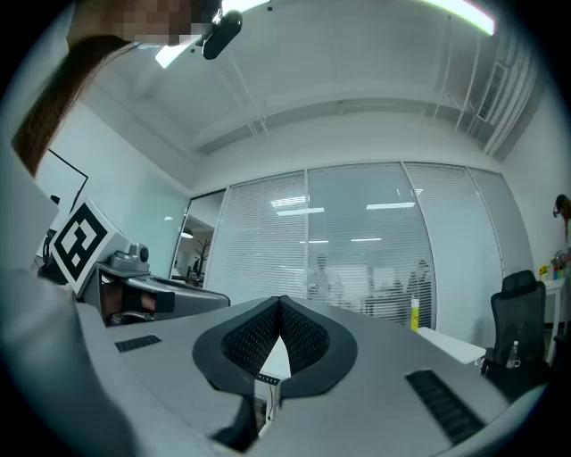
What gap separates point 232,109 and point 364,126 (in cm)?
195.6

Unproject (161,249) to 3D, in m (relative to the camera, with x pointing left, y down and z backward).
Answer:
(1.732, 0.292, -1.507)

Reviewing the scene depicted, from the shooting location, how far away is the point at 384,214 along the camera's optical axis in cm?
99.4

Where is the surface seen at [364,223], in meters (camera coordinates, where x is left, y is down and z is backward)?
(-0.670, -0.044, -1.031)

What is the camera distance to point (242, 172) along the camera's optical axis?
5.649 ft

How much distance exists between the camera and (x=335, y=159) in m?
1.341

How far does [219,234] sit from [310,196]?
109.5 cm

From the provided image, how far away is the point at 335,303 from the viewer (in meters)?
0.895

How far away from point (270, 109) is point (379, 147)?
151.5 centimetres

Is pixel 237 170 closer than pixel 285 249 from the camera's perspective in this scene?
No

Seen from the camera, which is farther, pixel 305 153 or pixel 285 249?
pixel 305 153

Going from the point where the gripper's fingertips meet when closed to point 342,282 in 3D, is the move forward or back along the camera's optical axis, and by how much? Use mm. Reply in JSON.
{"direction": "forward", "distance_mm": 830}

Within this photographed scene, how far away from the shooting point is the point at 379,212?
101.2 centimetres

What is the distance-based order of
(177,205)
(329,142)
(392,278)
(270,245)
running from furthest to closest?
(177,205)
(329,142)
(270,245)
(392,278)

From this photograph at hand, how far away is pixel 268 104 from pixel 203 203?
175.7 cm

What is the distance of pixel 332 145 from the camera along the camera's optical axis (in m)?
1.422

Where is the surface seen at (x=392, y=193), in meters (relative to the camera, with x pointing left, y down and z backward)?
(-0.990, -0.328, -1.026)

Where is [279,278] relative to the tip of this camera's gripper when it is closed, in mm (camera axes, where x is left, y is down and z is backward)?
(32, 364, -976)

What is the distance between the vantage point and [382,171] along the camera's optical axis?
1126mm

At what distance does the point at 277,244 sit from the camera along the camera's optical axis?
1.209 meters

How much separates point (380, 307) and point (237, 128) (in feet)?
8.967

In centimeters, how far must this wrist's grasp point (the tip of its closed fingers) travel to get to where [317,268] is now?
99.9

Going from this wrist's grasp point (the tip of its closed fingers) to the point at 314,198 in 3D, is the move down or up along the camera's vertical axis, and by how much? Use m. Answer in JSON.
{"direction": "up", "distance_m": 0.345}

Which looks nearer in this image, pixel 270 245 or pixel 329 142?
pixel 270 245

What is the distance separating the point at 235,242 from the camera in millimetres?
1352

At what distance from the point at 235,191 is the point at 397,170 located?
1890mm

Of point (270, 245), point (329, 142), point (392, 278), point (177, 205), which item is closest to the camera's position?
point (392, 278)
